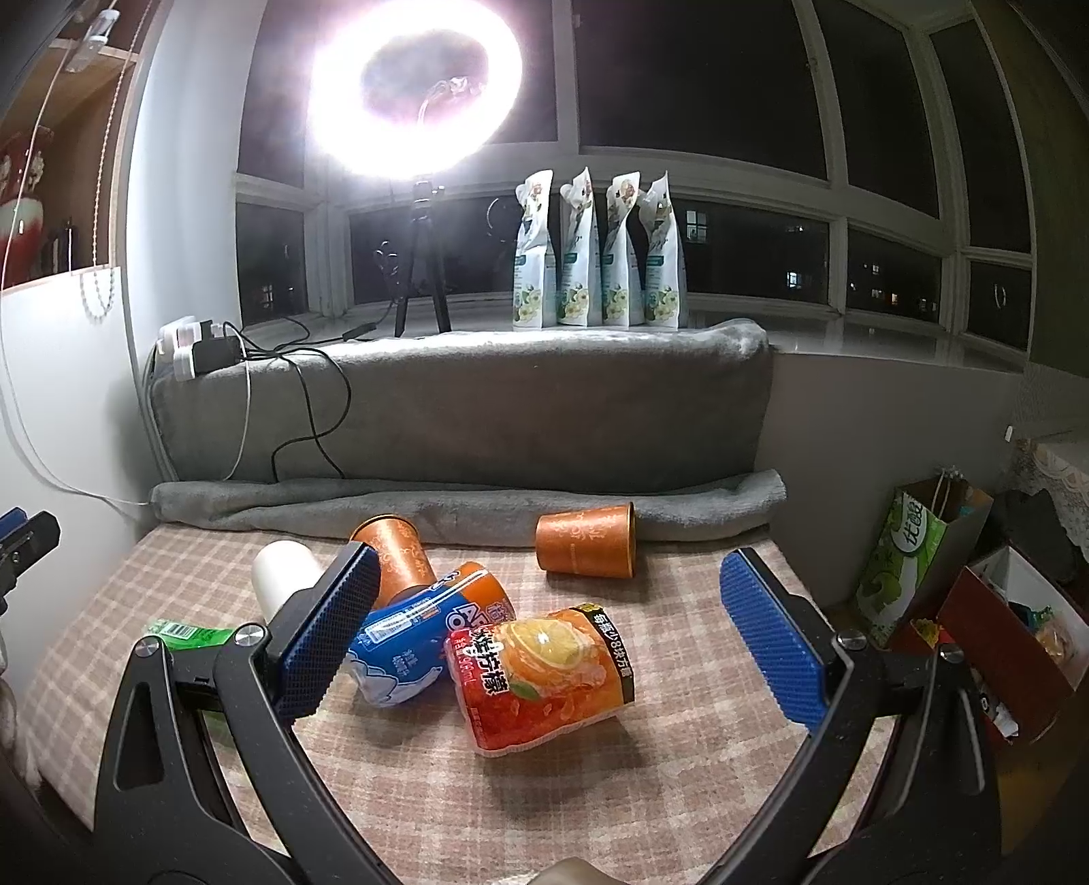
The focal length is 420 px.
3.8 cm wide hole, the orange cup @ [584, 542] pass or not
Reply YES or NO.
NO.
